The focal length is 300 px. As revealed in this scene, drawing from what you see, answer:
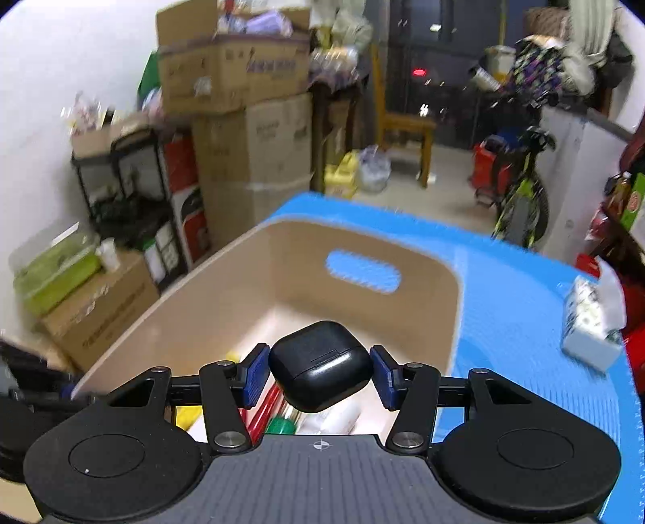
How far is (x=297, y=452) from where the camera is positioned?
55 mm

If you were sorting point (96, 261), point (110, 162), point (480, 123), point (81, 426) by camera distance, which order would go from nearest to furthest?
point (81, 426), point (110, 162), point (96, 261), point (480, 123)

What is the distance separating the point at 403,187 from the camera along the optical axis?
1.858 meters

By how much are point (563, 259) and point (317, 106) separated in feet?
4.513

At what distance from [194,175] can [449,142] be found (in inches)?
106.16

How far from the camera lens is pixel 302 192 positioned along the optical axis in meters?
1.194

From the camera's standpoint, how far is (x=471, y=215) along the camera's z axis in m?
1.593

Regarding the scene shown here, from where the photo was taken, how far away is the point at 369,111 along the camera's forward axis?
172.7 centimetres

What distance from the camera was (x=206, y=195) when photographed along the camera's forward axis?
1.011m

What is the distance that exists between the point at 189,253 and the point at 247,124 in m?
0.584

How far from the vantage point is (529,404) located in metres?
0.061

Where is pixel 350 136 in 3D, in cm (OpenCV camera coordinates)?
(17.2, -87.9, 165.1)

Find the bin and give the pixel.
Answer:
[226,290]

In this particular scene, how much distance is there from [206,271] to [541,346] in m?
0.416

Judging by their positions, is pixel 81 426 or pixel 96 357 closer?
pixel 81 426

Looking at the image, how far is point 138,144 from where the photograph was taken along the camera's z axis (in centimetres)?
73.0

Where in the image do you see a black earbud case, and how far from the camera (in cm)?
(320, 370), 11.8 cm

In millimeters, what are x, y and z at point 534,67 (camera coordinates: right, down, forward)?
(1328, -1351, 1142)

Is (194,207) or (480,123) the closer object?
(194,207)
